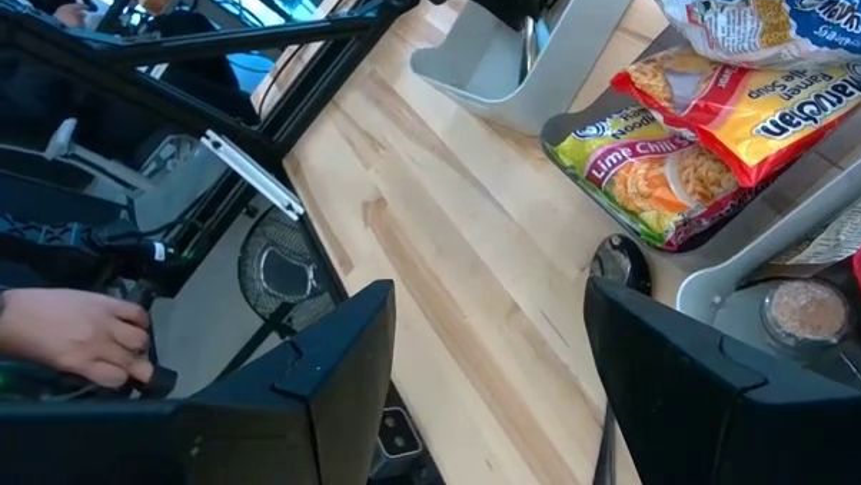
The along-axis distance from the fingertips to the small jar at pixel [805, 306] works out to 10.7 centimetres.
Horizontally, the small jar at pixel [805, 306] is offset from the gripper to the right.
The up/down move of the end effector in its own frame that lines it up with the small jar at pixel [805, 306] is 6.5 centimetres down.
